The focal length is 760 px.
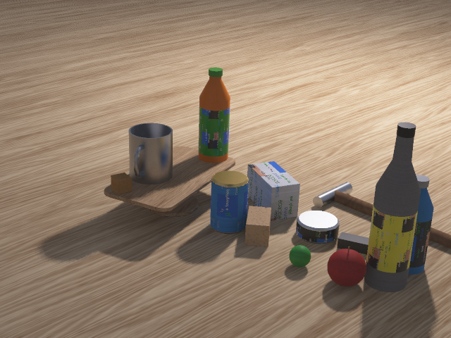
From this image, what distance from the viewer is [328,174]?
1.803 m

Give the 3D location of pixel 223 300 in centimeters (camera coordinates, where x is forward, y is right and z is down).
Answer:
(129.9, -0.4, 22.5)

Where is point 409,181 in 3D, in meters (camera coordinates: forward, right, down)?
(1.268, 0.307, 0.021)

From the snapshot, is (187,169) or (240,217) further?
(187,169)

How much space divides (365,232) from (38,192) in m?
0.710

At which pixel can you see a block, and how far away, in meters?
(121, 183), 1.492 meters

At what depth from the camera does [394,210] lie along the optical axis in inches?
50.26

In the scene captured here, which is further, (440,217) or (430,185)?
(430,185)

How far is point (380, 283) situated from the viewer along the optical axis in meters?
1.338

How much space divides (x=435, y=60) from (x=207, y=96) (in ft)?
4.820

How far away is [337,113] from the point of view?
2.219 meters

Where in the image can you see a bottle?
(394, 217)

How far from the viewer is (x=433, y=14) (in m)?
3.564

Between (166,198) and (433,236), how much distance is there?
1.750 feet

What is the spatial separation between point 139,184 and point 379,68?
1.392 metres

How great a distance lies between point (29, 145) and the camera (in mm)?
1910

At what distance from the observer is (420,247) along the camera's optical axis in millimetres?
1377

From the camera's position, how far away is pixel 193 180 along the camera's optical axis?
1572 millimetres

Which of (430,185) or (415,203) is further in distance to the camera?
(430,185)
